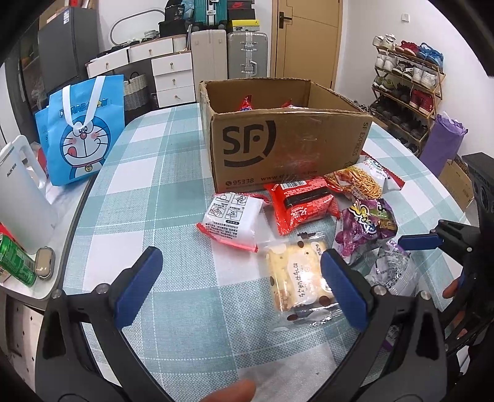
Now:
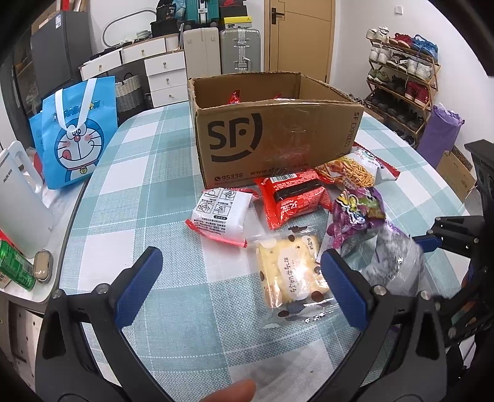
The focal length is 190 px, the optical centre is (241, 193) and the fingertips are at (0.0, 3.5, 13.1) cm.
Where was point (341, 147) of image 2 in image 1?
[349, 156]
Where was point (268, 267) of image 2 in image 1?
[277, 272]
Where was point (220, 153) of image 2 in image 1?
[233, 158]
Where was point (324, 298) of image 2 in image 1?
[331, 303]
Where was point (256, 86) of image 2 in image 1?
[267, 92]
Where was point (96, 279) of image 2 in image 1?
[100, 280]
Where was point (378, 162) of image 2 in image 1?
[385, 173]
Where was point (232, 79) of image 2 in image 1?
[243, 84]
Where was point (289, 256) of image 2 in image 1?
[298, 262]
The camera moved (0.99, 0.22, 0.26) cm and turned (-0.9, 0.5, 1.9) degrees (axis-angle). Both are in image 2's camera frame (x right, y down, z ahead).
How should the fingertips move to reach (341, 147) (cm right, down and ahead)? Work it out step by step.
In image 1: (349, 156)
Lens distortion: too large to triangulate
Estimated depth ≈ 21.8 cm
Right of the camera ≈ 13.1 cm
Down from the camera ≈ -5.9 cm
From the fingertips = (right, down, depth) − fingertips = (13.1, -5.9, 21.8) − (0.0, 3.5, 13.1) = (13.1, -9.4, 8.7) cm
Would closing now pinch that exact spot? no
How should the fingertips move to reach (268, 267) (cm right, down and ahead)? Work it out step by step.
In image 1: (277, 272)
Lens distortion: too large to triangulate
Estimated depth ≈ 14.3 cm
Right of the camera ≈ 2.1 cm
Down from the camera ≈ 5.9 cm
From the fingertips = (right, down, depth) − fingertips = (2.1, 5.9, 14.3) − (0.0, 3.5, 13.1) = (2.1, 2.4, 1.2) cm
Would closing now pinch that exact spot? no
